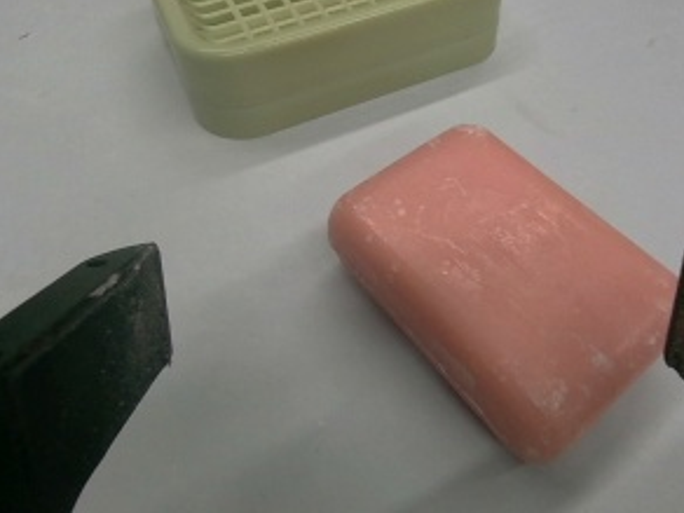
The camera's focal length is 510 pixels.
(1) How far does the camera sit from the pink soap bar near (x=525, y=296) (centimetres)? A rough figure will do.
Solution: 11
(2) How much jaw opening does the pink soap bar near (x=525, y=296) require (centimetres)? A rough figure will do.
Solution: 7
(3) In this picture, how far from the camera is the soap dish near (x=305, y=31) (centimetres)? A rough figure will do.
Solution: 16
